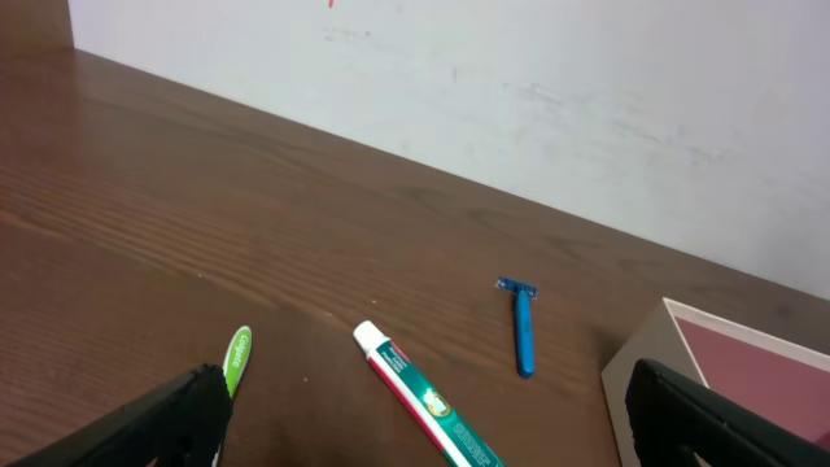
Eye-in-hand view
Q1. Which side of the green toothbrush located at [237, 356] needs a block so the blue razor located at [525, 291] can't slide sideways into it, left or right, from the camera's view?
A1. right

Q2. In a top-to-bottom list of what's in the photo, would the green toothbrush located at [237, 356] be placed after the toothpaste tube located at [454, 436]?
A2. no

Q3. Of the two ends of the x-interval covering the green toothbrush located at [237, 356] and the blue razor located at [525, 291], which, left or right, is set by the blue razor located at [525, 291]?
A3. right

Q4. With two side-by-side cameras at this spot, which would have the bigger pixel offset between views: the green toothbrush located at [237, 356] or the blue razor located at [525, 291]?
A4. the green toothbrush

